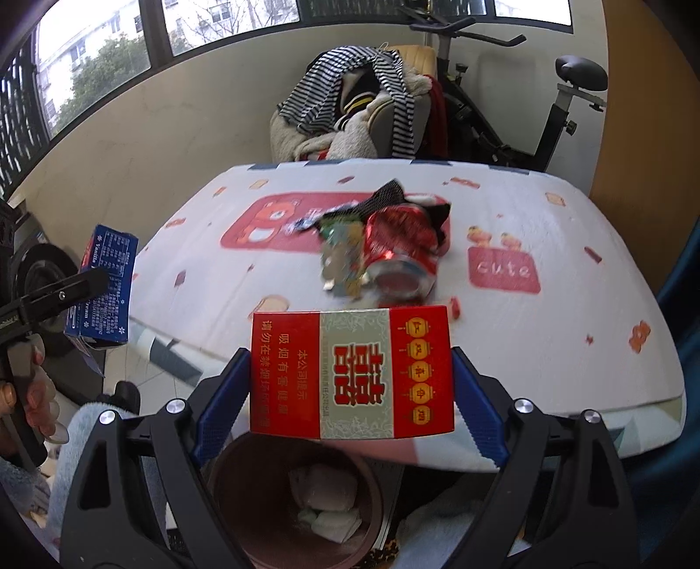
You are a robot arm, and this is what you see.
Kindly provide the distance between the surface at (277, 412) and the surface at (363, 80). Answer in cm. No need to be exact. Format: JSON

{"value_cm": 95}

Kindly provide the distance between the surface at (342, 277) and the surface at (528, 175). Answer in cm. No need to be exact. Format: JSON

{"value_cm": 50}

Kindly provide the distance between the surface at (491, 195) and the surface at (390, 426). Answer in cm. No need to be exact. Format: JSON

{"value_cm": 45}

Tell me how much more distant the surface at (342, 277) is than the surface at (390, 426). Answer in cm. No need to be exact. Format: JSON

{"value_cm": 19}

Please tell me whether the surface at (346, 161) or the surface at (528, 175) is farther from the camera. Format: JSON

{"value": "surface at (346, 161)"}

